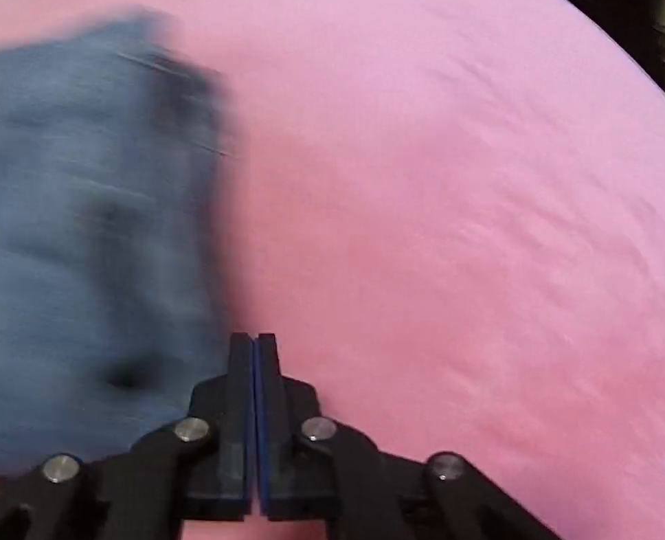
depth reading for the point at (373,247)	0.172 metres
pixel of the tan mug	not found
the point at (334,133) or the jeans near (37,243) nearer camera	the jeans near (37,243)
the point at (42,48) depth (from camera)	0.178 metres
